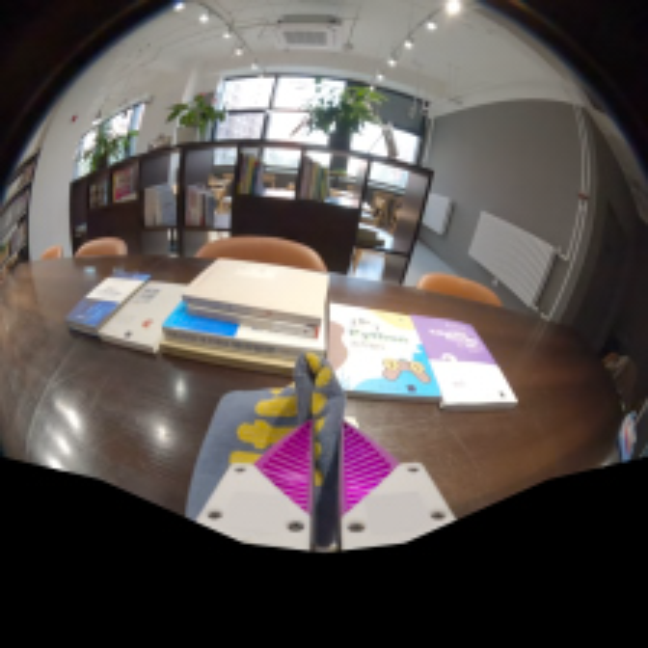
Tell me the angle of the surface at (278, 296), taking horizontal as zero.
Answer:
Approximately 2 degrees
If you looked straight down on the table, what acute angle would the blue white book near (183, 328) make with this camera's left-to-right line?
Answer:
Approximately 2 degrees
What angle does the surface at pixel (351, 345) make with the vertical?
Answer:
Approximately 88 degrees
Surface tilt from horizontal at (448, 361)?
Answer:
Approximately 1 degree
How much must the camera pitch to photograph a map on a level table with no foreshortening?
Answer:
Approximately 56 degrees
